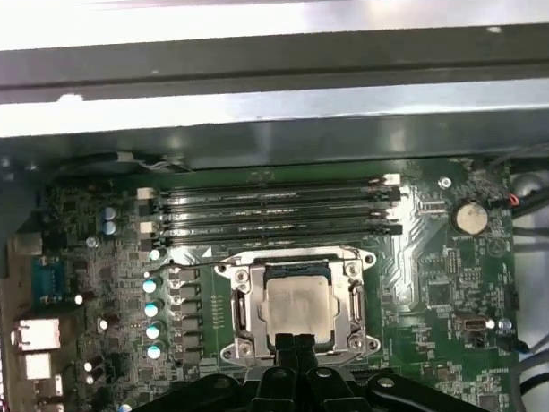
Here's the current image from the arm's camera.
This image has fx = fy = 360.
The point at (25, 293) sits 205 mm from the camera.
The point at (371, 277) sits 228 mm from the camera.
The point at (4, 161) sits 153 mm from the camera.
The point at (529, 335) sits 244 mm from the camera.
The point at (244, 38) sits 77 mm from the camera.
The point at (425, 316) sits 228 mm from the camera.
